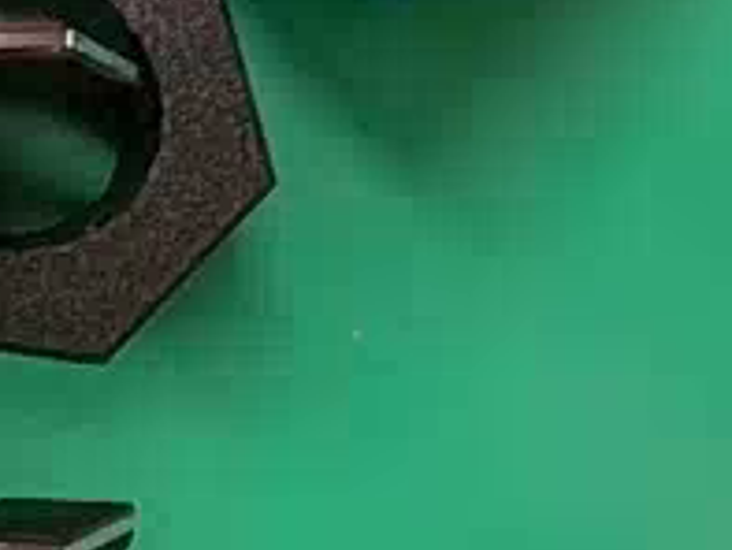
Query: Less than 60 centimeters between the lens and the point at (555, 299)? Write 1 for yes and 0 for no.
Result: 1
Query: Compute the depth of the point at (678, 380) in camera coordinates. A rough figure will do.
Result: ~29 centimeters.
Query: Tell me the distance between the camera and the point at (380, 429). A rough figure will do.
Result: ~24 centimeters.
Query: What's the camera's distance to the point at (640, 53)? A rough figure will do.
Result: ~27 centimeters.
